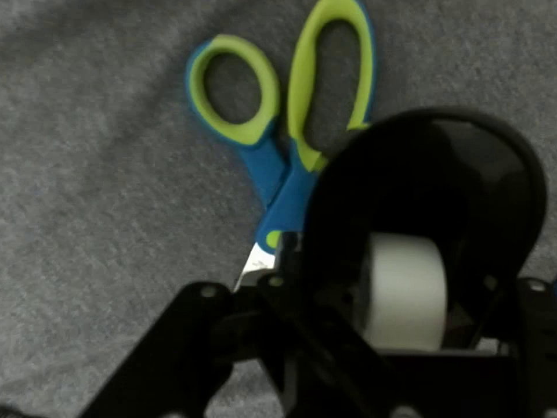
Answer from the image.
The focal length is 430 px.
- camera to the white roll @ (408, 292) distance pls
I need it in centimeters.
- About 11.4 cm.
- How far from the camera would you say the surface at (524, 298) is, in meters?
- About 0.111 m.
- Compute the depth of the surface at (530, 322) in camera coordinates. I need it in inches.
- About 3.7 in.
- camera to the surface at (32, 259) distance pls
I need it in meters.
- About 0.231 m.
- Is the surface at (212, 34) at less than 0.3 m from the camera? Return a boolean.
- True
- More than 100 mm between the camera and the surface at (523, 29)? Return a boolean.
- True
